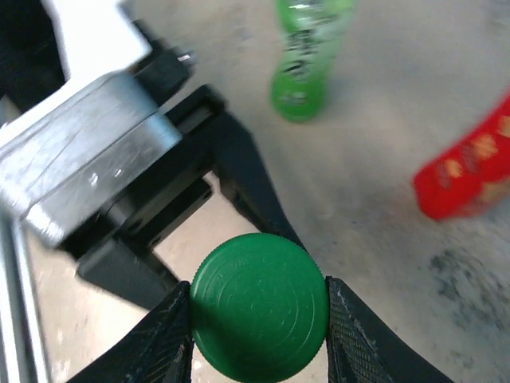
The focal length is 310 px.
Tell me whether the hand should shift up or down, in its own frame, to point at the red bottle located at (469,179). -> Down
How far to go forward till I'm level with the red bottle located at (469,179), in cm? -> 16.2 cm
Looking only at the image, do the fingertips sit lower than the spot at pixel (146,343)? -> Nope
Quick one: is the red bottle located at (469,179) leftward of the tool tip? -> Nope
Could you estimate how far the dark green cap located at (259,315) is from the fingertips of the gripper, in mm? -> 14 mm
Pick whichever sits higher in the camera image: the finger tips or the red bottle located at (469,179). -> The red bottle located at (469,179)
